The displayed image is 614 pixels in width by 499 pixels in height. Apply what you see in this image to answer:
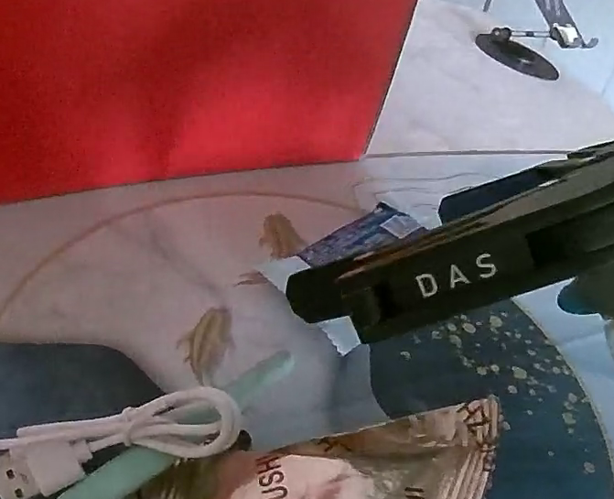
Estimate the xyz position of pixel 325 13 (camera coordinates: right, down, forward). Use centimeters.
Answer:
(0.9, -10.2, 27.6)

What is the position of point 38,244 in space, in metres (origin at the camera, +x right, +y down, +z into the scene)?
(-0.105, -0.004, 0.249)

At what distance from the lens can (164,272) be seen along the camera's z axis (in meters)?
0.253

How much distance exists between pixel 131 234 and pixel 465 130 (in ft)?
0.770

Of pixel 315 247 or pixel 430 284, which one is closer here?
pixel 430 284

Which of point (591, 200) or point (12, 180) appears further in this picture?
point (12, 180)

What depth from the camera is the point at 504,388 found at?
25.0cm

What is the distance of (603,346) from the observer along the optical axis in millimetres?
286

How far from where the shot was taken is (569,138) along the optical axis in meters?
0.454

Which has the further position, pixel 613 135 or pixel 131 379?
pixel 613 135

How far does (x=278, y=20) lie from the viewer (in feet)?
0.881

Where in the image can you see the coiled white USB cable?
[117, 433]

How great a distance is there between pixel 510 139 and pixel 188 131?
0.226m

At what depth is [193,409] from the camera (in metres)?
0.180

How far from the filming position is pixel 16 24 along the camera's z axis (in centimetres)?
21.5

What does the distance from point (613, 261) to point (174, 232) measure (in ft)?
0.569

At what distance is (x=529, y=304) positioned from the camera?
0.961ft

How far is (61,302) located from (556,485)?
0.628ft
